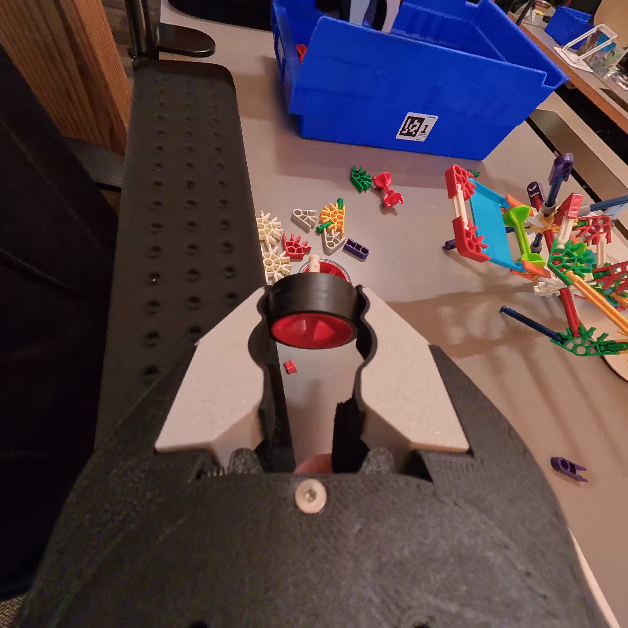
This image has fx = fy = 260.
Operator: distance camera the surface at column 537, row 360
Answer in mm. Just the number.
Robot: 237
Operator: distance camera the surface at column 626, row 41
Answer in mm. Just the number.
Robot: 1305
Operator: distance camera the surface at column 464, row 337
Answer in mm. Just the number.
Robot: 231
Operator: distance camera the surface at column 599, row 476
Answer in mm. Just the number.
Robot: 200
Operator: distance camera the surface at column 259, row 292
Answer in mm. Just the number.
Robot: 123
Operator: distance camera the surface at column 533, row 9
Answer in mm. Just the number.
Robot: 1550
